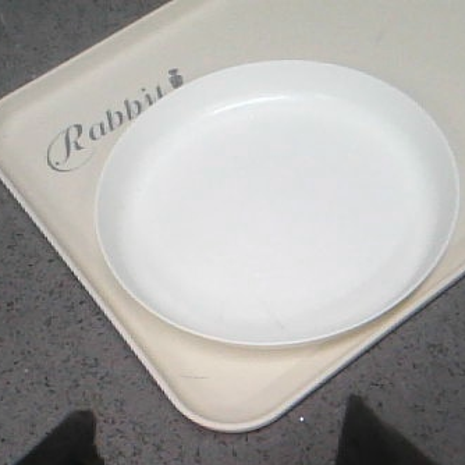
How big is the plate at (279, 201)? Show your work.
Physical span ≈ 18.1 cm
Opposite edges: (96, 203), (458, 203)
Apparent span = 458 - 96 = 362 px
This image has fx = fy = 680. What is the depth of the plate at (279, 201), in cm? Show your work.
Distance = focal length × physical span / apparent span = 680 × 18.1 / 362 = 34.0 cm
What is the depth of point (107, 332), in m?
0.338
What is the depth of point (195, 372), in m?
0.319
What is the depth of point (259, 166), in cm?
37.5
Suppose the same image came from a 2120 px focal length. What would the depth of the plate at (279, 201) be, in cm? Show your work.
Distance = focal length × physical span / apparent span = 2120 × 18.1 / 362 = 106.0 cm
